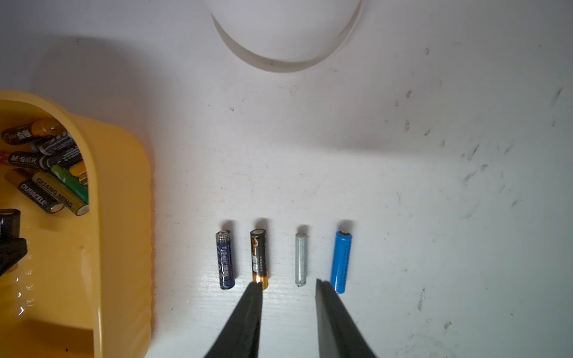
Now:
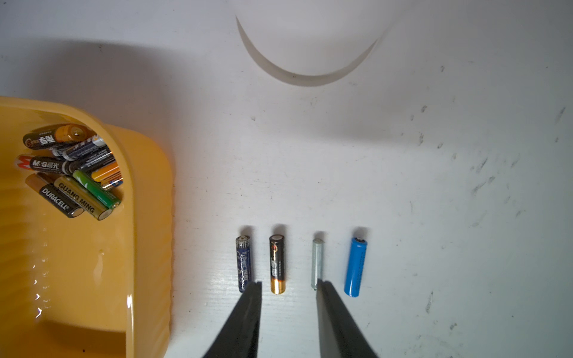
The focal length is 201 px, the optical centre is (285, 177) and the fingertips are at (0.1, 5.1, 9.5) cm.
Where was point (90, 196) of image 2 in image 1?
[68, 191]
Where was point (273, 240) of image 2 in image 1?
[254, 234]
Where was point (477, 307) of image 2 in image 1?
[473, 304]
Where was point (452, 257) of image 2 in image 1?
[444, 251]
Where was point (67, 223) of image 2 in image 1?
[47, 219]
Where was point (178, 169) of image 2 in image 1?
[157, 162]
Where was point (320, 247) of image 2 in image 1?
[302, 241]
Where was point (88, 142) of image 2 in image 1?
[64, 135]
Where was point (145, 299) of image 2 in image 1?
[116, 296]
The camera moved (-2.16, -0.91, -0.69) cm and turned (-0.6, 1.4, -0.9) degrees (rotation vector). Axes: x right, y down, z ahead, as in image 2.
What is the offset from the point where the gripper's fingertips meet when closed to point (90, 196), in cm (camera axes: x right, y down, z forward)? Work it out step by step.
Same point in image 1: (68, 191)
Lens distortion: small
Without the rotation = (68, 191) rotated by (0.6, -1.4, 0.9) degrees = (57, 186)
Disparity in x = 57 − 90 = -33 px
Pixels from centre = 57 − 285 = -228 px
Depth = (focal length × move right − pixels from centre × move ahead) / disparity = (201 × (-2.16) − (-228) × (-0.69)) / (-33) = (-434.16 − 157.32) / (-33) = -591.48 / (-33) = 17.9 cm
Right of the camera ≈ -17.5 cm
Down from the camera ≈ 1.6 cm
From the fingertips = (right, down, depth) − fingertips = (-17.5, 1.6, 17.9) − (0.1, 5.1, 9.5) = (-17.6, -3.5, 8.4) cm
Between the fingers? no
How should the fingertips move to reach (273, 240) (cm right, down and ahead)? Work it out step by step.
Same point in image 1: (254, 234)
Lens distortion: small
Without the rotation = (254, 234) rotated by (0.6, -1.4, 0.9) degrees = (248, 231)
Disparity in x = 248 − 273 = -25 px
Pixels from centre = 248 − 285 = -37 px
Depth = (focal length × move right − pixels from centre × move ahead) / disparity = (201 × (-2.16) − (-37) × (-0.69)) / (-25) = (-434.16 − 25.53) / (-25) = -459.69 / (-25) = 18.4 cm
Right of the camera ≈ -1.1 cm
Down from the camera ≈ 5.3 cm
From the fingertips = (right, down, depth) − fingertips = (-1.1, 5.3, 18.4) − (0.1, 5.1, 9.5) = (-1.2, 0.2, 8.9) cm
Between the fingers? no
